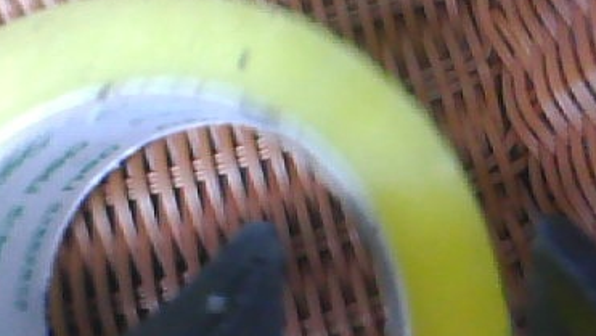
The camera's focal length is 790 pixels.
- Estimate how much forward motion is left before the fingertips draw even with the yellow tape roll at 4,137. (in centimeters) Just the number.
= 2.4
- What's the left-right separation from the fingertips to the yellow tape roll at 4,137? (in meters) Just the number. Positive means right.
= -0.064
